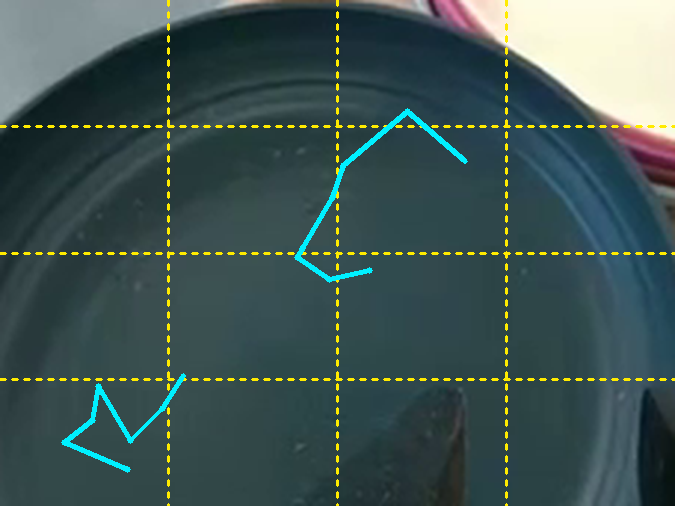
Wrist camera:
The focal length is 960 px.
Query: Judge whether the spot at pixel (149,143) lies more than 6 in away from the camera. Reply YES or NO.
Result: YES
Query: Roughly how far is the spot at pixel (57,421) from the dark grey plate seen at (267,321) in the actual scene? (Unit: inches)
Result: approximately 2 in
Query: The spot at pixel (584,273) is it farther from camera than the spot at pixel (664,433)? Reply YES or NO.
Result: YES
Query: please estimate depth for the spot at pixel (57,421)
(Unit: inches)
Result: approximately 10 in
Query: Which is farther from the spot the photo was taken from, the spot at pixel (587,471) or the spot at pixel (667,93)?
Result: the spot at pixel (667,93)
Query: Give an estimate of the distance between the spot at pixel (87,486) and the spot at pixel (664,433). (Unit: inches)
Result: approximately 7 in
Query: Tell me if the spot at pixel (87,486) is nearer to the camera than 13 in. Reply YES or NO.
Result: YES
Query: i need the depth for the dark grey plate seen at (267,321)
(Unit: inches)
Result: approximately 10 in
